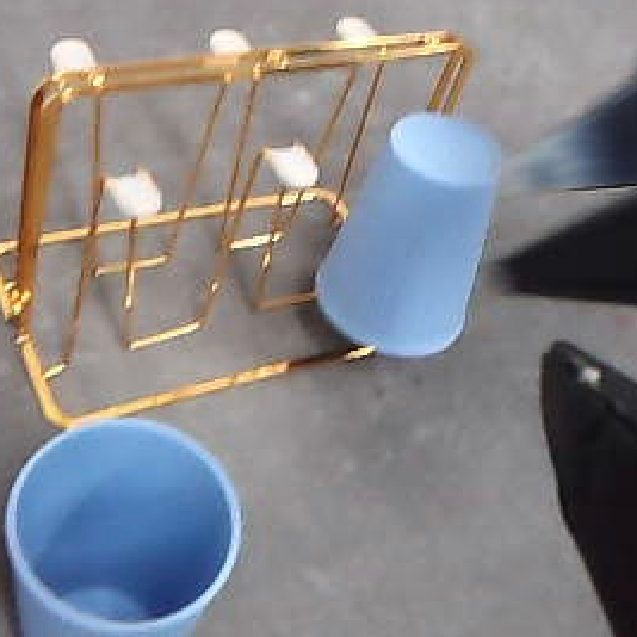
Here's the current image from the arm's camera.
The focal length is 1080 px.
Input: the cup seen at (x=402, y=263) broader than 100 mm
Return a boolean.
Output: False
